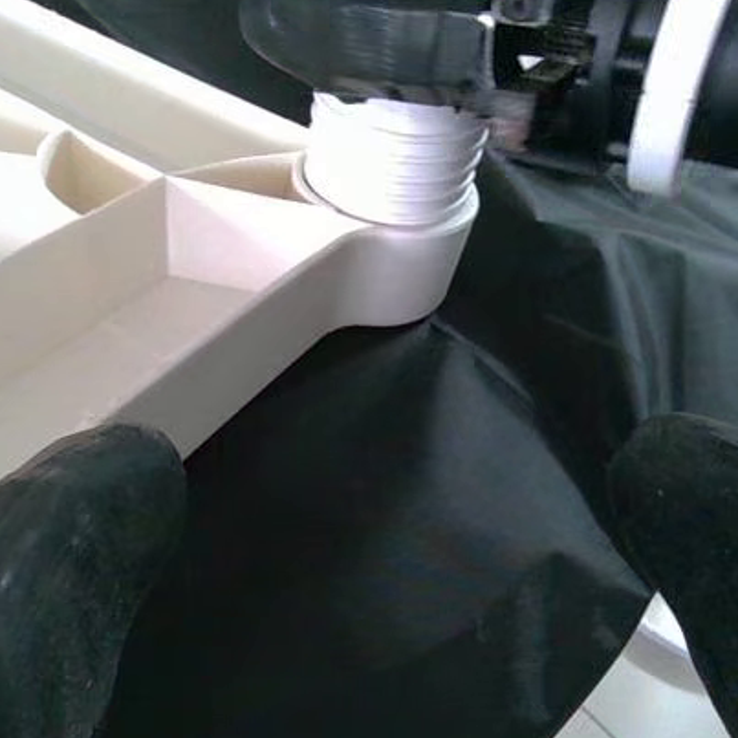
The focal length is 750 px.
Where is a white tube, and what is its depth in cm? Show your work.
Pixel: (392, 163)
Endpoints: (309, 153), (473, 172)
Apparent size = √((473 - 309)² + (172 - 153)²) = 165 px
Real size ≈ 4.0 cm
Depth = focal length · real size / apparent size = 750 · 4.0 / 165 = 18.2 cm
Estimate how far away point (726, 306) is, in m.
0.24
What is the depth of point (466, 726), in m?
0.13
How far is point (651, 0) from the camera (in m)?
0.13
